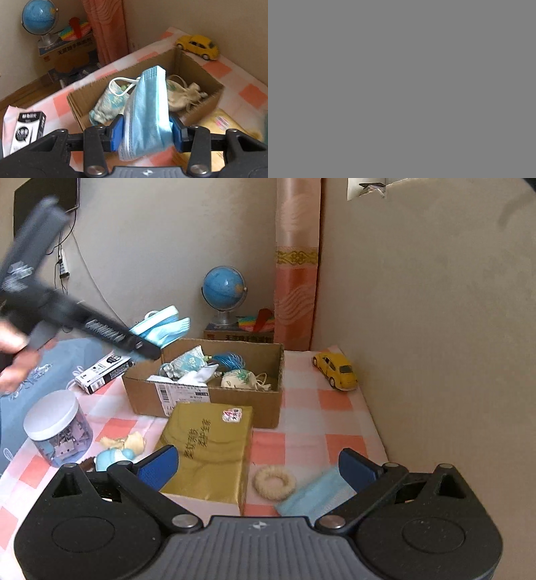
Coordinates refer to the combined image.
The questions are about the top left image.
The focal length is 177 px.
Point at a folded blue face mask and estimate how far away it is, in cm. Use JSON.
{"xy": [147, 114], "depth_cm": 13.4}
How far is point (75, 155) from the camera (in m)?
0.267
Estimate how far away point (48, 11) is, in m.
0.767
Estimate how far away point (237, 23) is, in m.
0.353
